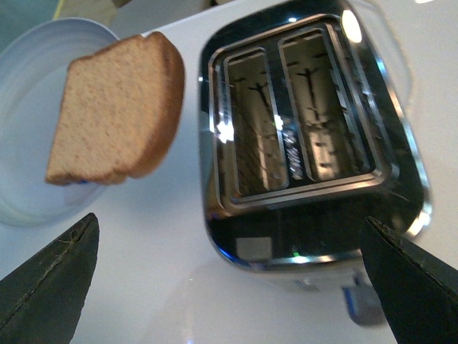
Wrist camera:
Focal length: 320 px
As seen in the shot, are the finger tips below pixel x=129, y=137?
Yes
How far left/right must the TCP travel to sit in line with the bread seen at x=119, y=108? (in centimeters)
7.0cm left
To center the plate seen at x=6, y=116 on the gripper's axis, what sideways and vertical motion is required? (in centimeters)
22.1cm left / 6.4cm down
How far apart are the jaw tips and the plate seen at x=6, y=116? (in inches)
About 13.1in
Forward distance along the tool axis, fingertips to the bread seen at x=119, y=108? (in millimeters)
About 145mm
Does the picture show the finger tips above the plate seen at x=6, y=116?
No
